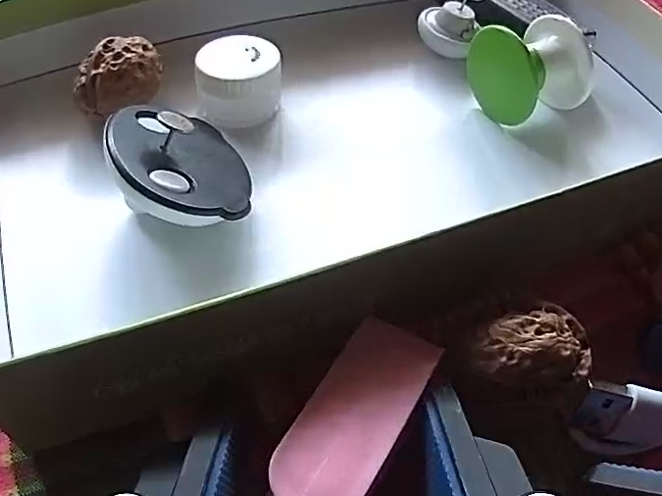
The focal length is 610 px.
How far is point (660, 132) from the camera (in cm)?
20.2
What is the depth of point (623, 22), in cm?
21.4
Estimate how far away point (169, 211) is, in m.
0.14
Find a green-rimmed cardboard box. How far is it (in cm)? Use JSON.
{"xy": [391, 199], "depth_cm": 17.0}
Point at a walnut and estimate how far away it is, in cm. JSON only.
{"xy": [120, 75], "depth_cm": 17.0}
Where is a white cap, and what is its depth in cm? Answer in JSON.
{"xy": [239, 67], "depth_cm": 17.6}
